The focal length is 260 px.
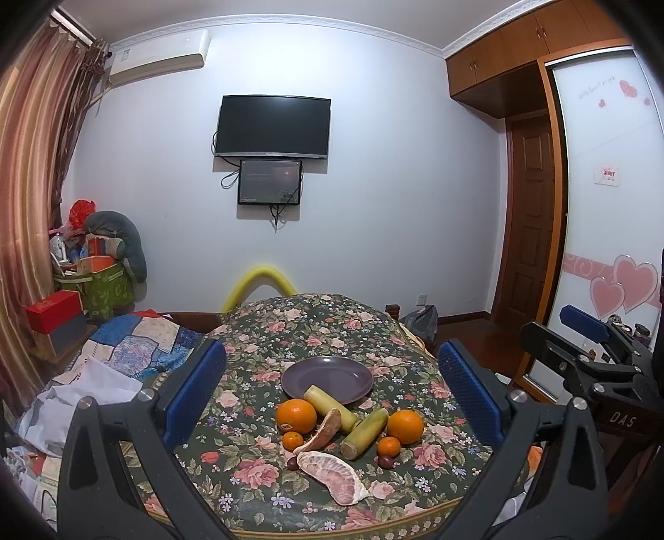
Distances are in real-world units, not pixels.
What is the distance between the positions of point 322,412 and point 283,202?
1.358m

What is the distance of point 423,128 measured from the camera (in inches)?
67.27

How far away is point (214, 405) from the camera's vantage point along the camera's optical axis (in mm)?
381

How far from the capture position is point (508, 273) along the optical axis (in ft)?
6.483

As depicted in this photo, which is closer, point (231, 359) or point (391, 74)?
point (231, 359)

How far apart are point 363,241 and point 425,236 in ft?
1.744

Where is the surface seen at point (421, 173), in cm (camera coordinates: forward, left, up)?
(178.9, -68.1, 72.8)

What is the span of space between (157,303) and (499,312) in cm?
295.9

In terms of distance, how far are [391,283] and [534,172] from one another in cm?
162.7

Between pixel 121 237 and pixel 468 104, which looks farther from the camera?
pixel 468 104

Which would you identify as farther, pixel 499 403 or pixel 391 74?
pixel 391 74

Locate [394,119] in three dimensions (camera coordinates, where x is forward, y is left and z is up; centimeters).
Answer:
(164.3, -46.1, 111.2)

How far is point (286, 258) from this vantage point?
5.581 ft

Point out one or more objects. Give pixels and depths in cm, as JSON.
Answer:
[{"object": "wall TV", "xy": [274, 127], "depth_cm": 141.5}, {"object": "floral worktop", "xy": [266, 332], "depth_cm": 75.5}, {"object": "peeled pink pomelo wedge", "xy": [334, 478], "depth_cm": 25.3}, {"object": "small tangerine", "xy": [293, 440], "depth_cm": 32.2}, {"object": "purple plate", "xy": [327, 379], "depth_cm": 52.4}, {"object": "brownish pomelo peel", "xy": [323, 431], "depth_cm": 33.0}]

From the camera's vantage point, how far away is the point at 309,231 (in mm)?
1698

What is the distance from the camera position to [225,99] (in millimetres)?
1287

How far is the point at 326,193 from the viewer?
5.463ft

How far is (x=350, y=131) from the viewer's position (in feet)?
5.246
